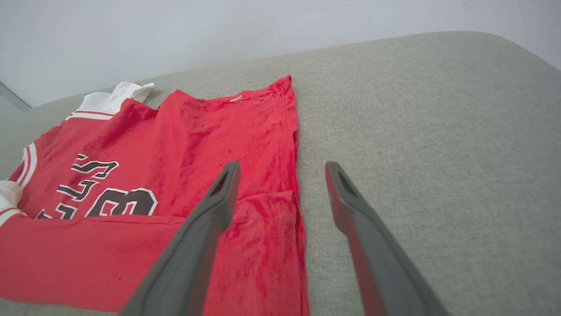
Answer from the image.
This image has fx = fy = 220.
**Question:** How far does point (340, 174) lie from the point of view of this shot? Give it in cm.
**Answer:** That's 9.4 centimetres.

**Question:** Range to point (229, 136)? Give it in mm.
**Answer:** About 240 millimetres from the camera.

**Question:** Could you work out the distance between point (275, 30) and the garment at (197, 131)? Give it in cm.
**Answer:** About 40.2 centimetres.

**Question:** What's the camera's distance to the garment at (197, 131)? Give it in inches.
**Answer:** Its depth is about 9.7 inches.

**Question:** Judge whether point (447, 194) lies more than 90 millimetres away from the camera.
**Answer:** yes

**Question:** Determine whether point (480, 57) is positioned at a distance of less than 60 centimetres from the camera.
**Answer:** yes

